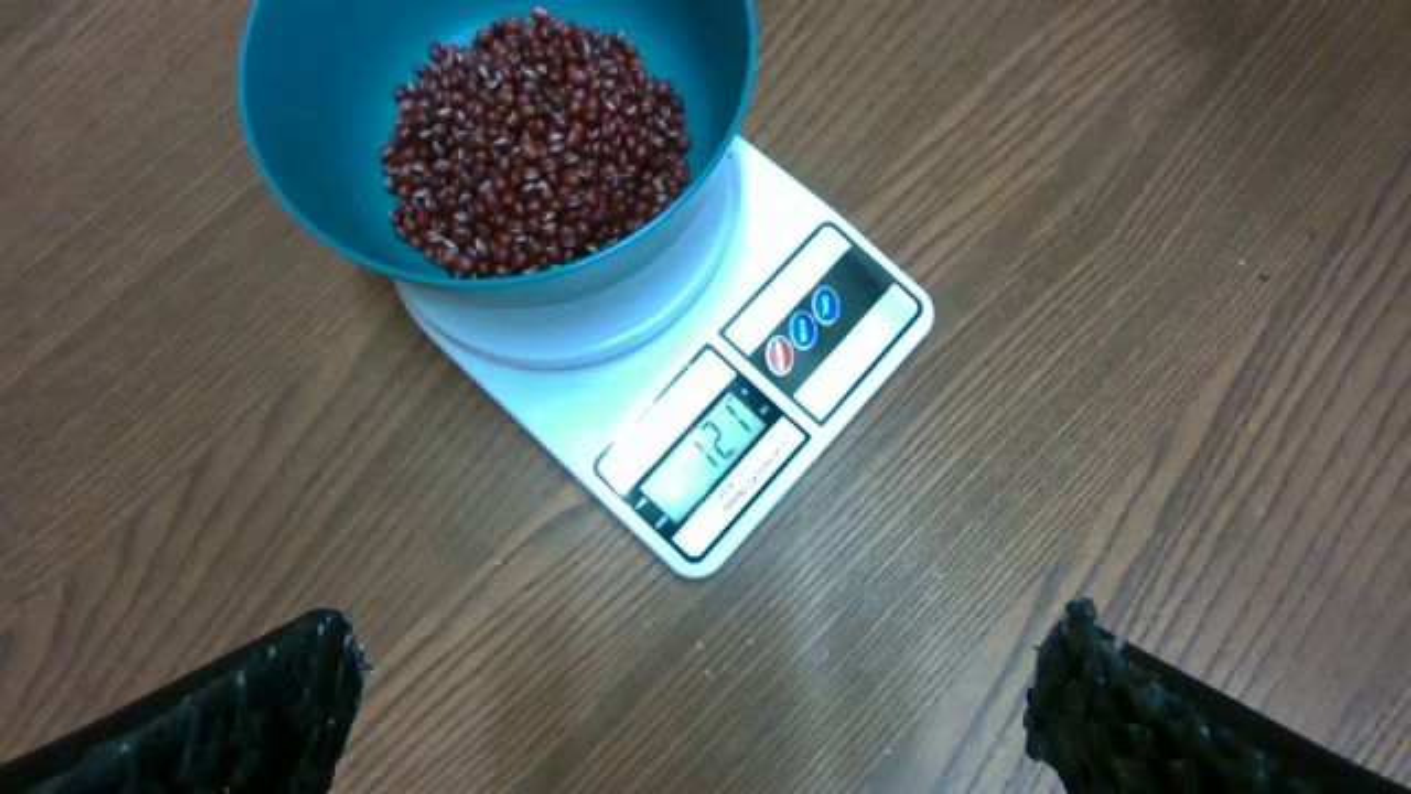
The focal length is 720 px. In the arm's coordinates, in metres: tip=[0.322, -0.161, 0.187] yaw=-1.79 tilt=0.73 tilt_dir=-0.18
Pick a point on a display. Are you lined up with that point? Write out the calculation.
Display: at (728, 428)
Spot straight below the gripper: (722, 617)
Gap right in the image ~ 0.002 m
Gap up in the image ~ 0.071 m
Image right, in the arm's axes = (cos(yaw), sin(yaw)) = (cos(-1.79), sin(-1.79)) = (-0.217, -0.976)
Image up, in the arm's axes = (-sin(yaw), cos(yaw)) = (0.976, -0.217)
Move = gap right * image right + gap up * image up = 0.002 * (-0.217, -0.976) + 0.071 * (0.976, -0.217) = (0.069, -0.017) m
Goal = tip + move = (0.322, -0.161) + (0.069, -0.017) = (0.391, -0.178) m
Distance to move = sqrt(0.069**2 + (-0.017)**2) = 0.071 m
Lined up (within 0.02 m)? 0.071 >= 0.02, so no
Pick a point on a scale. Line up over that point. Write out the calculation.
Scale: at (684, 382)
Spot straight below the gripper: (722, 617)
Gap right in the image ~ -0.016 m
Gap up in the image ~ 0.089 m
Image right, in the arm's axes = (cos(yaw), sin(yaw)) = (cos(-1.79), sin(-1.79)) = (-0.217, -0.976)
Image up, in the arm's axes = (-sin(yaw), cos(yaw)) = (0.976, -0.217)
Move = gap right * image right + gap up * image up = -0.016 * (-0.217, -0.976) + 0.089 * (0.976, -0.217) = (0.090, -0.004) m
Goal = tip + move = (0.322, -0.161) + (0.090, -0.004) = (0.412, -0.165) m
Distance to move = sqrt(0.090**2 + (-0.004)**2) = 0.090 m
Lined up to begin with (within 0.02 m)? 0.090 >= 0.02, so no
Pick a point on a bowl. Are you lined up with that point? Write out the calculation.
Bowl: at (331, 51)
Spot straight below the gripper: (722, 617)
Gap right in the image ~ -0.143 m
Gap up in the image ~ 0.198 m
Image right, in the arm's axes = (cos(yaw), sin(yaw)) = (cos(-1.79), sin(-1.79)) = (-0.217, -0.976)
Image up, in the arm's axes = (-sin(yaw), cos(yaw)) = (0.976, -0.217)
Move = gap right * image right + gap up * image up = -0.143 * (-0.217, -0.976) + 0.198 * (0.976, -0.217) = (0.224, 0.097) m
Goal = tip + move = (0.322, -0.161) + (0.224, 0.097) = (0.546, -0.064) m
Distance to move = sqrt(0.224**2 + 0.097**2) = 0.244 m
Lined up (within 0.02 m)? 0.244 >= 0.02, so no
